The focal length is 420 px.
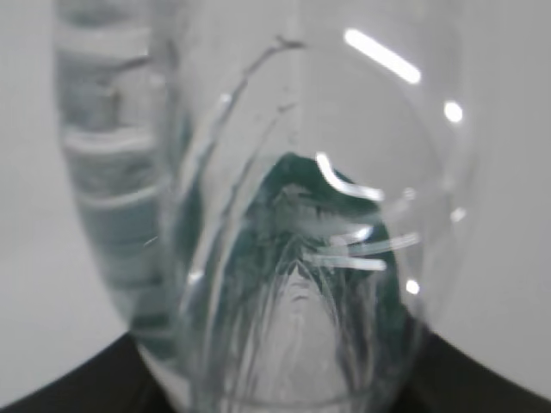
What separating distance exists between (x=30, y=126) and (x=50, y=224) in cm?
6.8

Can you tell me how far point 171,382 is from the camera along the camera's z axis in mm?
78

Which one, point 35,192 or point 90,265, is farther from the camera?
point 90,265

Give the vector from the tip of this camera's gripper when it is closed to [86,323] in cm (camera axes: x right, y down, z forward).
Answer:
(-15.0, 8.0, 21.7)

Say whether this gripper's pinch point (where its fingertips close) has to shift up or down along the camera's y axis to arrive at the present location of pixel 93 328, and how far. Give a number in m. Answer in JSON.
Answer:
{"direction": "down", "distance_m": 0.087}

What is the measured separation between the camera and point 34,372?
0.950ft

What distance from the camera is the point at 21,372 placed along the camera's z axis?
27.9 centimetres

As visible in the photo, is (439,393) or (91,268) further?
(91,268)

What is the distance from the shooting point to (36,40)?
0.257 meters

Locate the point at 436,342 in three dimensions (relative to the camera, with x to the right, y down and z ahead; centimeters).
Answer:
(2.9, 2.8, 7.9)

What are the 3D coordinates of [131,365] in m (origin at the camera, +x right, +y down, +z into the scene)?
(-0.025, 0.029, 0.071)

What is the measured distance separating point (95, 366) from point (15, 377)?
26.1cm

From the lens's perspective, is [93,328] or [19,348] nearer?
[19,348]

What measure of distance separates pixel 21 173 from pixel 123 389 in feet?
0.783

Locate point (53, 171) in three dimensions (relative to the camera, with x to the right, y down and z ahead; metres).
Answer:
(-0.149, -0.013, 0.284)

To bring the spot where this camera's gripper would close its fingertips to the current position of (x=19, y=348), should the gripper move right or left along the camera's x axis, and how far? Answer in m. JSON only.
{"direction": "left", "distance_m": 0.165}

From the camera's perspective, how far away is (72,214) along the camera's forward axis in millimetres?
307

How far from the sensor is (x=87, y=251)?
1.073ft

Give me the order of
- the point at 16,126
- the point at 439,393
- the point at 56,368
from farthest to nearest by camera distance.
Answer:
1. the point at 56,368
2. the point at 16,126
3. the point at 439,393

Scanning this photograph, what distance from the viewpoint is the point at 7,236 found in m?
0.254

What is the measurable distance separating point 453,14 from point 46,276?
0.367m

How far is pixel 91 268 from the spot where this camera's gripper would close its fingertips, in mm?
261

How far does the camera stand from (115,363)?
7.2 centimetres

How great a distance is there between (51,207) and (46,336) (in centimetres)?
9.2

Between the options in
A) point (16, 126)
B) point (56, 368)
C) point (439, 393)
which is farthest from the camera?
point (56, 368)

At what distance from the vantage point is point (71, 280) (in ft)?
1.036
